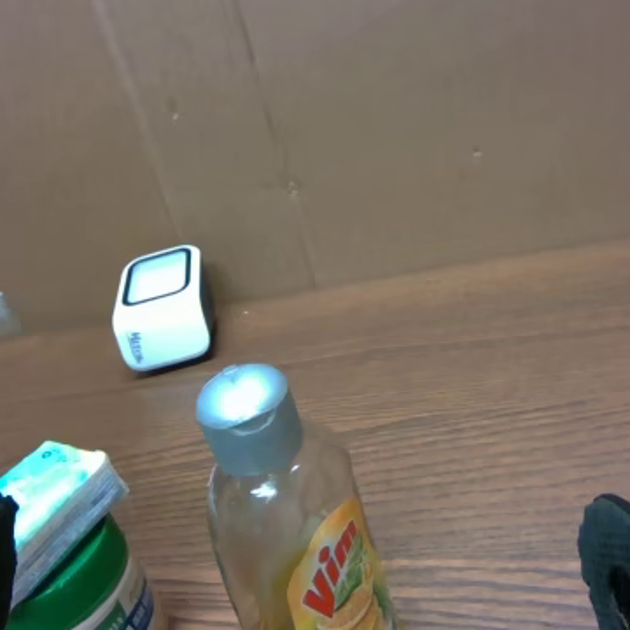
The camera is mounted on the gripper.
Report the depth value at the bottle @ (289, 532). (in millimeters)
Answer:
Approximately 186mm
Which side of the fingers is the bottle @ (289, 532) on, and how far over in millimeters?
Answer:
7mm to the left
